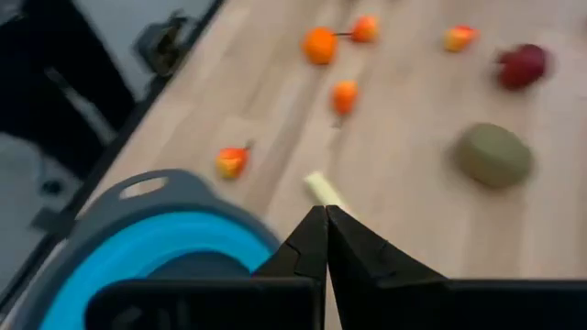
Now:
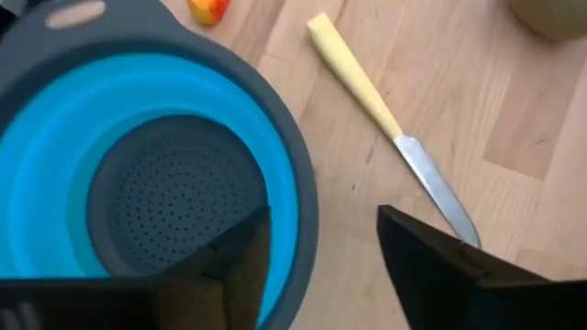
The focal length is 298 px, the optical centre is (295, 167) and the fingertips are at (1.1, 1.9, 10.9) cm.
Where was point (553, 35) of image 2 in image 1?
[494, 183]
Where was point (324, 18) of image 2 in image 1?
[319, 176]
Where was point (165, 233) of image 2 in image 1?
out of view
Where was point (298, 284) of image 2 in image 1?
out of view
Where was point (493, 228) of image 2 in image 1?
out of view
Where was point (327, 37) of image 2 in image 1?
[322, 190]
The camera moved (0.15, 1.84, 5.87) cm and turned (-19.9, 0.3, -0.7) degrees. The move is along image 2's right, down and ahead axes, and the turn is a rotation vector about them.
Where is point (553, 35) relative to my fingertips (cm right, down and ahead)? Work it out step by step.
In image 1: (494, 183)
Lens distortion: small
Without the rotation = (494, 183) rotated by (19.9, -0.3, 0.7) degrees = (500, 80)
Parallax in x = 500 - 553 = -53 px
Pixels from centre = 500 - 295 = 205 px
Depth = (focal length * move right - pixels from centre * move ahead) / parallax = (298 * 0.15 - 205 * 5.87) / (-53) = (44.7 - 1203.35) / (-53) = -1158.65 / (-53) = 21.9 cm
Right of the camera ≈ 19.1 cm
Down from the camera ≈ -9.8 cm
Offset = (right, down, depth) - fingertips = (19.1, -9.8, 21.9) - (1.1, 1.9, 10.9) = (18.0, -11.7, 11.0) cm
Between the fingers? no
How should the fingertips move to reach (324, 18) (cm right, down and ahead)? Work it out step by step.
In image 1: (319, 176)
Lens distortion: small
Without the rotation = (319, 176) rotated by (19.9, -0.3, 0.7) degrees = (319, 70)
Parallax in y = 70 - 18 = 52 px
Pixels from centre = 70 - 167 = -97 px
Depth = (focal length * move down - pixels from centre * move ahead) / parallax = (298 * 1.84 - (-97) * 5.87) / 52 = (548.32 - (-569.39)) / 52 = 1117.71 / 52 = 21.5 cm
Right of the camera = (x - centre x) * depth / focal length = (324 - 295) * 21.5 / 298 = 2.1 cm
Down from the camera = (y - centre y) * depth / focal length = (18 - 167) * 21.5 / 298 = -10.8 cm
Offset = (right, down, depth) - fingertips = (2.1, -10.8, 21.5) - (1.1, 1.9, 10.9) = (1.0, -12.7, 10.6) cm
Between the fingers? no
